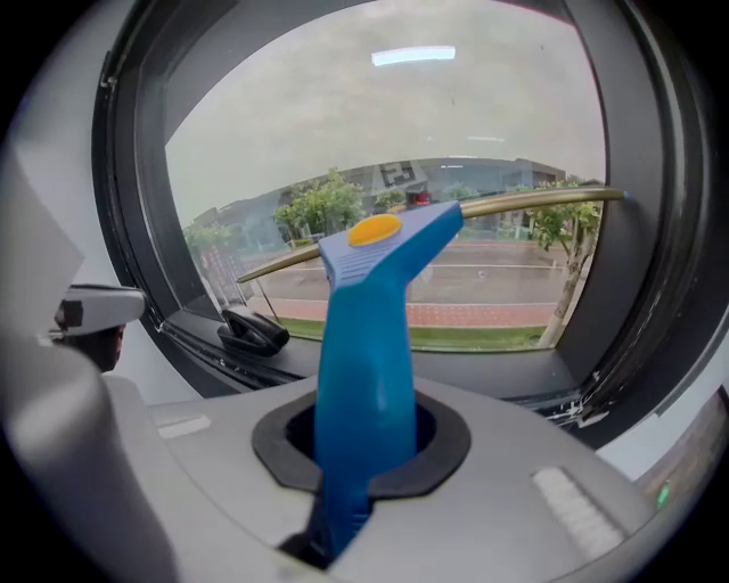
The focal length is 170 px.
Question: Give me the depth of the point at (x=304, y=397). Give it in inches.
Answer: 2.6 inches

